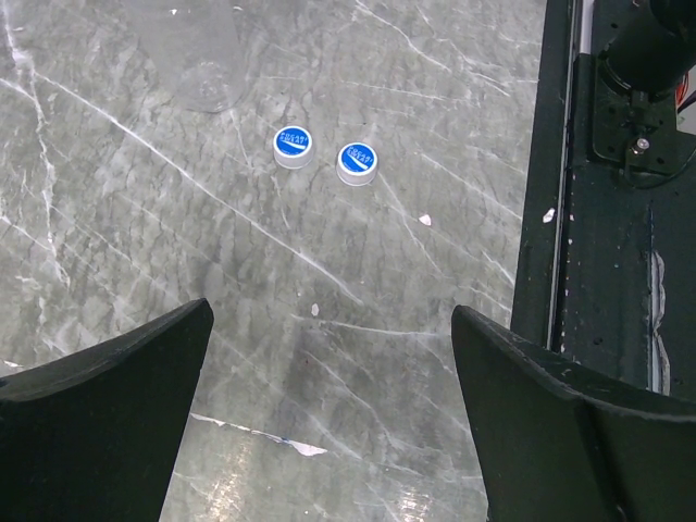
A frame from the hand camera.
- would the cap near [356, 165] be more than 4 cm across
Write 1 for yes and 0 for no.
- 0
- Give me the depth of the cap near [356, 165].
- 31.3 cm.
